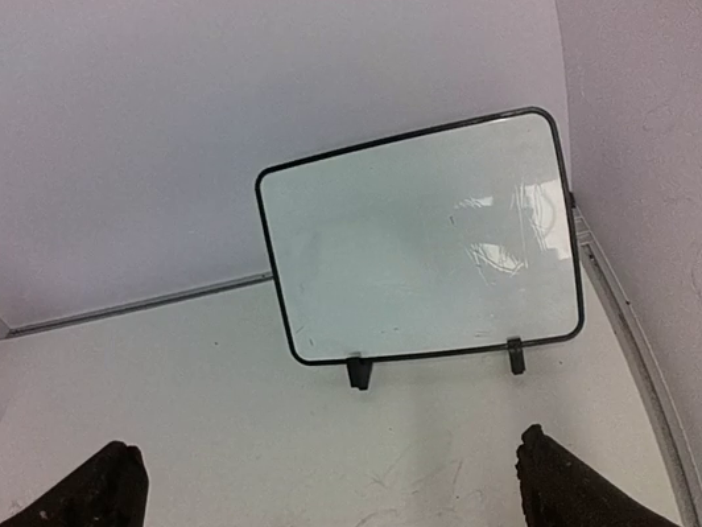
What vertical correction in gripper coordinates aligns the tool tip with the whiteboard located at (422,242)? 92 mm down
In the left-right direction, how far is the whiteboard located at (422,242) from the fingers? 85 mm to the right
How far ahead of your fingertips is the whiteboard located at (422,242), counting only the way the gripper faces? 301 mm
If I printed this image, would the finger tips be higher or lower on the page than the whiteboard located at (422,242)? lower
